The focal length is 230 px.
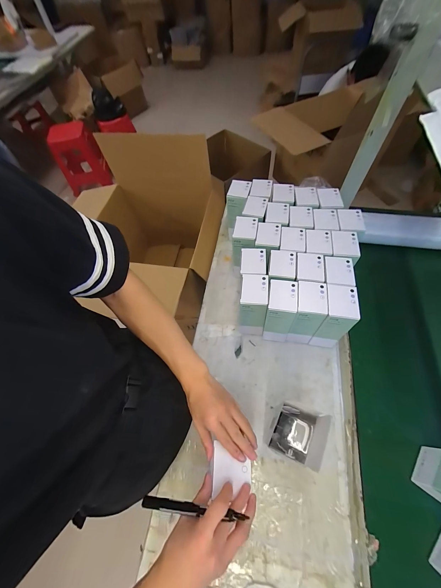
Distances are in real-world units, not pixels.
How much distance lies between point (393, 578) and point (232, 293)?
0.766 metres

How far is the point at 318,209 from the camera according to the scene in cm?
64.5

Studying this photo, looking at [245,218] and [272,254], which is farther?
[245,218]

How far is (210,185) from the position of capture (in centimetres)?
95.6

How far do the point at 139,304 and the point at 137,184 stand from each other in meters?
0.899

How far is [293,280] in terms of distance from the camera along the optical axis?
538 millimetres

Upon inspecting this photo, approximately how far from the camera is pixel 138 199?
45.77 inches

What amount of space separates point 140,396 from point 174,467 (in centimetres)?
28.3

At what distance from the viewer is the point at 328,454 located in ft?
1.723

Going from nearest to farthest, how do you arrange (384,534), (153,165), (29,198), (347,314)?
(29,198), (347,314), (384,534), (153,165)

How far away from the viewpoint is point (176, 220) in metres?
1.228

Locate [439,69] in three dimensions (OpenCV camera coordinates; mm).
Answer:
(394, -405, 414)

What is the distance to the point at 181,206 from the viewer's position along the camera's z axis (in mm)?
1135

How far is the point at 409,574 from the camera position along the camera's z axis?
0.498 m

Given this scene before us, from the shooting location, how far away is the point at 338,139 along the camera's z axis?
1.086 metres

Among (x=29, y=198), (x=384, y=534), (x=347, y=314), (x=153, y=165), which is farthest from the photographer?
(x=153, y=165)

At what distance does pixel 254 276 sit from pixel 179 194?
0.706 m

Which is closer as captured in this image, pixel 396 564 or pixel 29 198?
pixel 29 198

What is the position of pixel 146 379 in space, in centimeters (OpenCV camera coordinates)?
(-12.8, 14.8, 40.1)

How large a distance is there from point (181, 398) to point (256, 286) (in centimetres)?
28.3

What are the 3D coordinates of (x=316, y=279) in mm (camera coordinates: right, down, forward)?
(222, -33, 533)

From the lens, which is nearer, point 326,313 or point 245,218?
point 326,313

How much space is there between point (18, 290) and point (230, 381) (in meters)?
0.520
